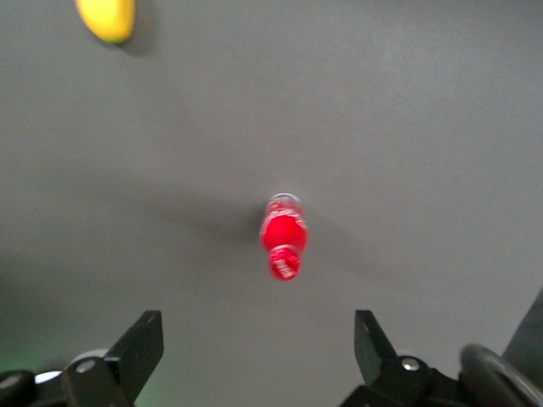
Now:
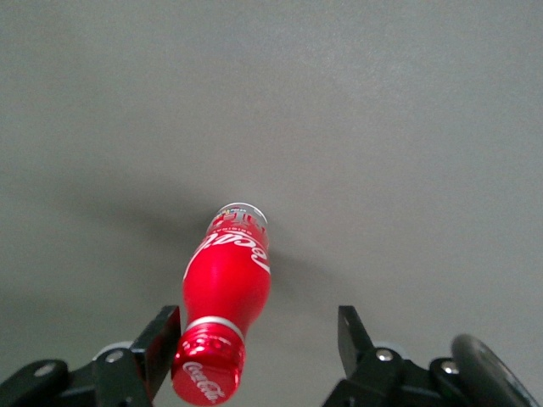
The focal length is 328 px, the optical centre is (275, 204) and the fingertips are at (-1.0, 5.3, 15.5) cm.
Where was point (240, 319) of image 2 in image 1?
[298, 247]
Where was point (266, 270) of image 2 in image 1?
[308, 231]
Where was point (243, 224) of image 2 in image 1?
[291, 205]
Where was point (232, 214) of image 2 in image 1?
[282, 200]
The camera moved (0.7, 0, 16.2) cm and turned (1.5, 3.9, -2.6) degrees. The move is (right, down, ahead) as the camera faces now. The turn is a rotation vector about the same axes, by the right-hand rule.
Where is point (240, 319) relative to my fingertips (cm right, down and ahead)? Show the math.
Same point in image 1: (298, 247)
Lens distortion: small
Corrected for the turn = (298, 247) rotated by (-1.5, -3.9, 2.6) degrees = (274, 256)
Shift in y = 256 - 319 = -63 px
Pixels from centre = 256 - 204 = 52 px
Depth = (focal length · move down - pixels from centre · move ahead) / shift = (328 · 0 - 52 · 16.2) / (-63) = (0 - 842.4) / (-63) = -842.4 / (-63) = 13.4 cm
Right of the camera = (x - centre x) · depth / focal length = (240 - 275) · 13.4 / 328 = -1.4 cm
Down from the camera = (y - centre y) · depth / focal length = (319 - 204) · 13.4 / 328 = 4.7 cm
From the fingertips = (right, down, depth) - fingertips = (-1.4, 4.7, 13.4) - (-1.0, 5.3, 15.5) = (-0.4, -0.6, -2.1) cm
Between the fingers? yes
